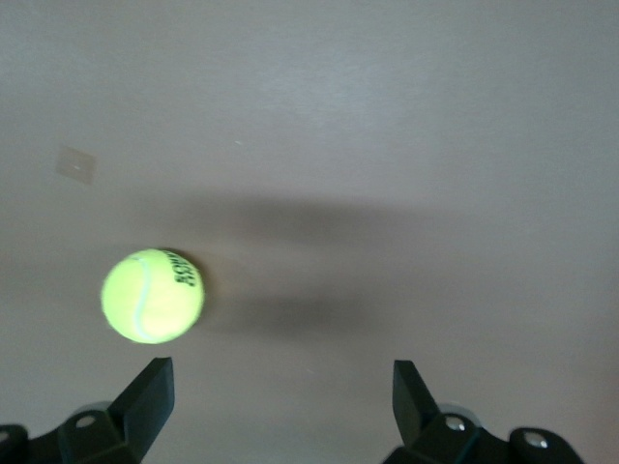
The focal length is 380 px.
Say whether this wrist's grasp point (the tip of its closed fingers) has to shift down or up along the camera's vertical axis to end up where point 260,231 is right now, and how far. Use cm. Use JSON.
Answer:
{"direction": "up", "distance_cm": 6.1}

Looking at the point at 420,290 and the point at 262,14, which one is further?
the point at 420,290

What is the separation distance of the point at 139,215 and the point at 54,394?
0.616 ft

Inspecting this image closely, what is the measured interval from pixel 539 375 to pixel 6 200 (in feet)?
1.490

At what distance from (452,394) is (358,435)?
0.290 ft

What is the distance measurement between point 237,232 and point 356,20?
17.4 centimetres

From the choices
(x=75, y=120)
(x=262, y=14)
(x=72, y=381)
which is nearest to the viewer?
(x=262, y=14)

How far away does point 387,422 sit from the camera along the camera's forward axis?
32.2 cm

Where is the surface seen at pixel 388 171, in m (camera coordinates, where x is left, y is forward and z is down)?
(-0.056, 0.276, -0.046)

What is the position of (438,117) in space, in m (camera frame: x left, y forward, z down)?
(-0.090, 0.266, -0.083)

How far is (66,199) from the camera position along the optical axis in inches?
11.52

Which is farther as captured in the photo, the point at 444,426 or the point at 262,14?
the point at 262,14

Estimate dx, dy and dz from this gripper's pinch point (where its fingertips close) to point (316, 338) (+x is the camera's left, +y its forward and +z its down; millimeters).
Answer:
(-15, 144, 27)

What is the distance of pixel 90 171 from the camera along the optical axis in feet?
0.941

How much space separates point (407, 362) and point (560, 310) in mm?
219

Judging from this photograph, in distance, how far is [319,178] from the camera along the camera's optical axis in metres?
0.279

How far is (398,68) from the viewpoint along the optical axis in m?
0.260

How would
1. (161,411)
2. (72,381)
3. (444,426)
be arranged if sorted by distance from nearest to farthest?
(444,426) → (161,411) → (72,381)

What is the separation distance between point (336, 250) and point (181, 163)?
0.135 meters

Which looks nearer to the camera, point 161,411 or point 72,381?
point 161,411

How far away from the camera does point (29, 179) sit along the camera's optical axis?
0.951 feet

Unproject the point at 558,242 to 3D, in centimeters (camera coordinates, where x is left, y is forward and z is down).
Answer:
(-18.8, 28.3, 0.7)

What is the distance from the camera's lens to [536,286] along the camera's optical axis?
29.1cm

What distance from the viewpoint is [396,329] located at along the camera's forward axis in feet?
0.995

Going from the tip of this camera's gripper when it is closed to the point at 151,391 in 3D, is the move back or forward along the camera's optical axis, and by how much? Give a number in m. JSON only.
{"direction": "back", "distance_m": 0.035}

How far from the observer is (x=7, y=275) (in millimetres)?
308

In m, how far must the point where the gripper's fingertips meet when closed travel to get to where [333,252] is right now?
0.138
